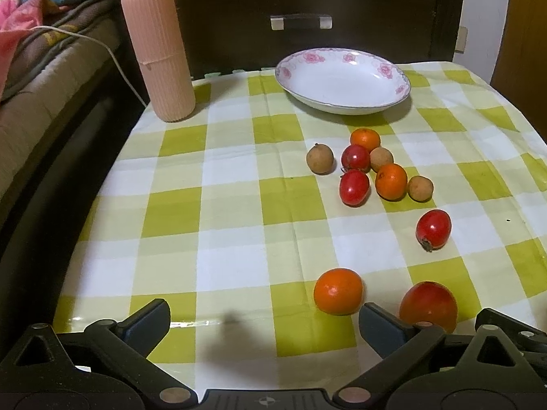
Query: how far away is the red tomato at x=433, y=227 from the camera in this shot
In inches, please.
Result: 8.9
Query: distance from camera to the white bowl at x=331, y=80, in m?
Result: 0.401
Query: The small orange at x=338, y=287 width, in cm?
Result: 3.4
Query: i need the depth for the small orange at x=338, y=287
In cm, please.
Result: 19.7
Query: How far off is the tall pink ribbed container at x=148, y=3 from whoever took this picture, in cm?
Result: 23.7
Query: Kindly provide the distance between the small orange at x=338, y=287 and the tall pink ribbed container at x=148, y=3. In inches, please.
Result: 13.2
